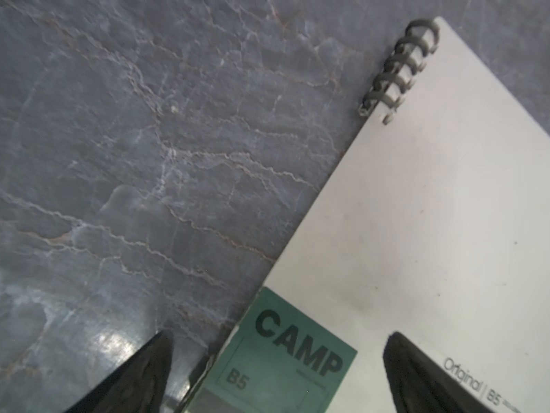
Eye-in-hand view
[request] Is point (495, 166) less than 220 mm from the camera? True or false?
[reply] True
[request] Which is the far one, point (539, 277) or point (162, 114)?
[reply] point (539, 277)
[request] In three-dimensional space, how far apart are point (539, 277) and point (495, 166)?
[reply] Just about 65 mm.
[request] Range to point (461, 123)?
[reply] Around 113 mm.
